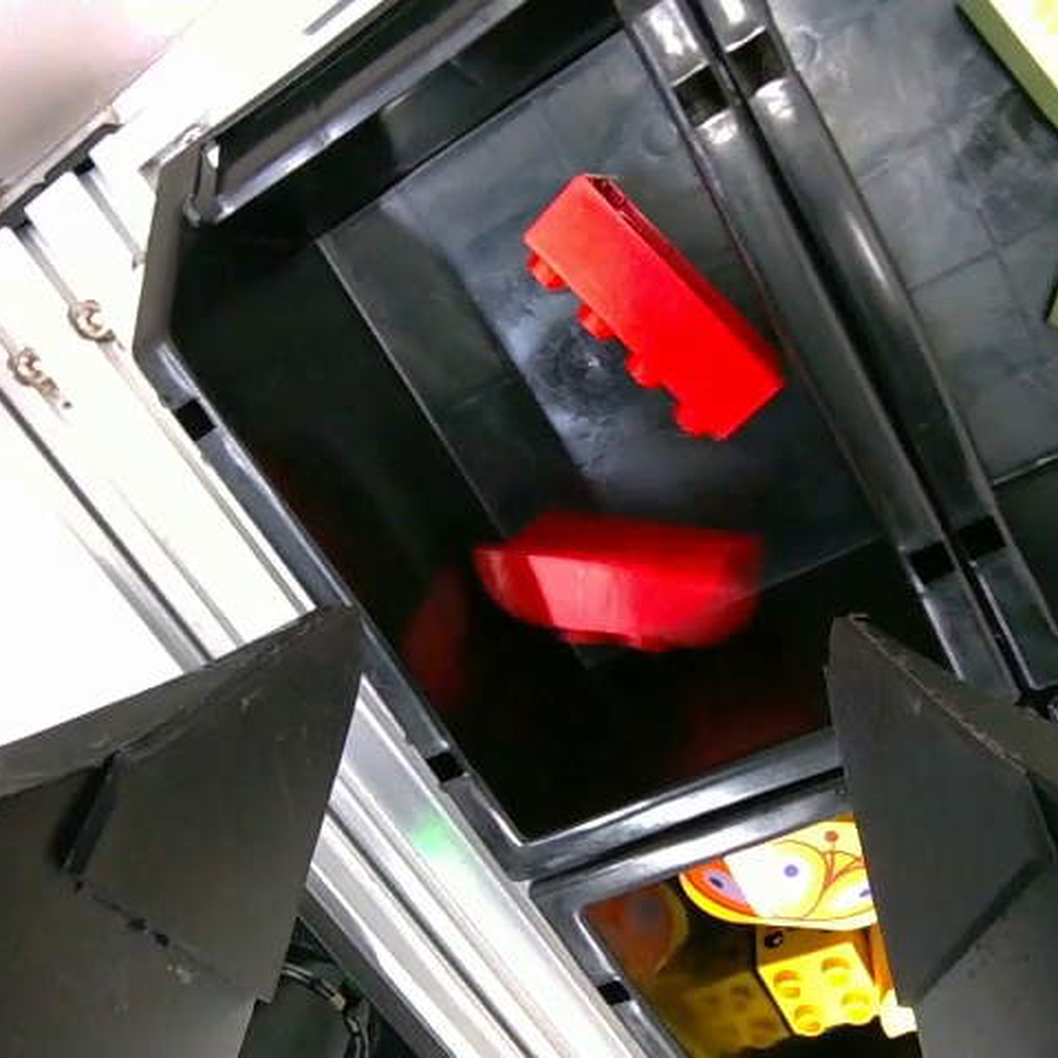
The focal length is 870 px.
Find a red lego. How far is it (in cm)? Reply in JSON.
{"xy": [695, 347], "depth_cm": 18.7}
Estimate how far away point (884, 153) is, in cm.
20.3
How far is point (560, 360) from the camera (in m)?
0.231
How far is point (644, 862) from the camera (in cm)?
19.1
